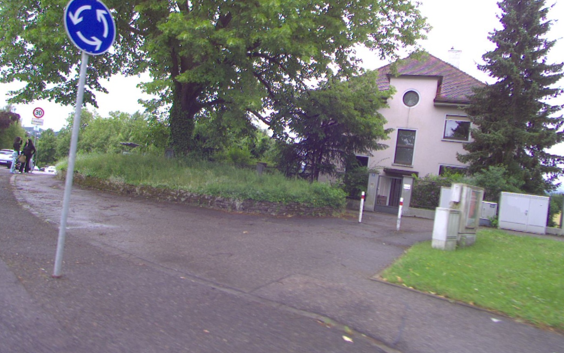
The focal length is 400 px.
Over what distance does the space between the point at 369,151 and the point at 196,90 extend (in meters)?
9.75

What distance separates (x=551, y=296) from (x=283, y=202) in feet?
24.0

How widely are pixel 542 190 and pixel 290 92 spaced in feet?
39.5

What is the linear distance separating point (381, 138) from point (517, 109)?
21.1 ft

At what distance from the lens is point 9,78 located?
13.3m

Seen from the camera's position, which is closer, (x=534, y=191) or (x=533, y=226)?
(x=533, y=226)

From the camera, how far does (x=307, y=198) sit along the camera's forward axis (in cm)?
1245

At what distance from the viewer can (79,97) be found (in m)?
12.0

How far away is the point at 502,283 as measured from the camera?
256 inches

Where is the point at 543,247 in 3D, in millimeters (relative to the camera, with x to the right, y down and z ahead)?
(6878, 1785, 10753)

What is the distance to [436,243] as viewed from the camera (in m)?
9.07

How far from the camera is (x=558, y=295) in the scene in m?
6.14

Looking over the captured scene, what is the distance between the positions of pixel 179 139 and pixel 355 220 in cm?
881

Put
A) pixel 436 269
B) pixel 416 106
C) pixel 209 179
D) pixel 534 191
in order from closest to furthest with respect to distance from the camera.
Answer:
pixel 436 269
pixel 209 179
pixel 534 191
pixel 416 106

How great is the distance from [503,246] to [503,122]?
38.6ft

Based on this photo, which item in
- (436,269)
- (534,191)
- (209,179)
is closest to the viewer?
(436,269)

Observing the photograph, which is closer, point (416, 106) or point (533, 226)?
point (533, 226)

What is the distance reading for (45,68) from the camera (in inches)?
544

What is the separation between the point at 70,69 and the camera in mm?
13552

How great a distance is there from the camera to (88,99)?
1194cm

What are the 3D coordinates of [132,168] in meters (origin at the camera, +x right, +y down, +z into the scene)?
(-5.46, -0.29, 14.53)

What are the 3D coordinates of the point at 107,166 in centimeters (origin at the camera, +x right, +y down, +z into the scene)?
(-641, -35, 1455)

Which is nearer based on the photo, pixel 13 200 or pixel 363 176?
pixel 13 200
